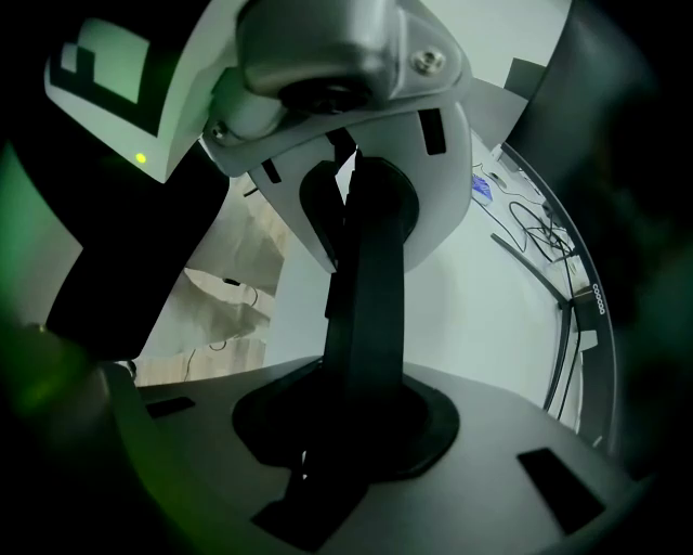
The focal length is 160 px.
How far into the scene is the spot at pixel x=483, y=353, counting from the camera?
Close to 15.6 cm.
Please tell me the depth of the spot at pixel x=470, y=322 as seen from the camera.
That's 17.2 cm.
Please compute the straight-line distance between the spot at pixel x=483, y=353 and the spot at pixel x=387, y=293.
About 20.3 cm.
